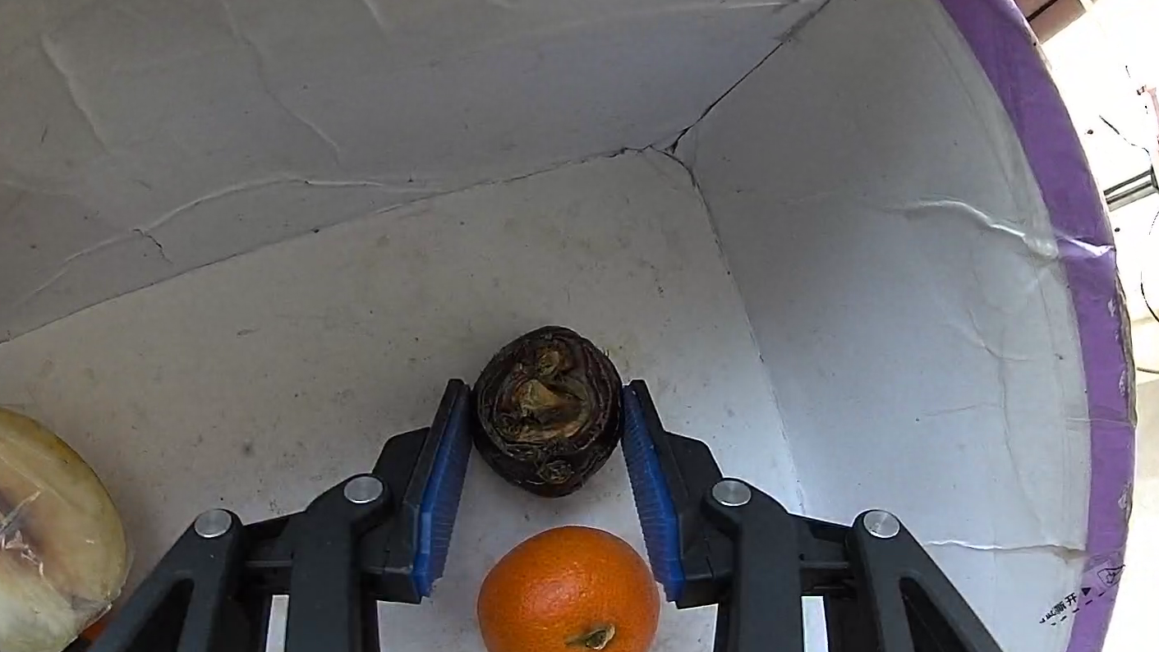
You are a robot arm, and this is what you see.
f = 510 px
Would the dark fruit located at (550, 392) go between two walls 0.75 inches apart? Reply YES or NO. NO.
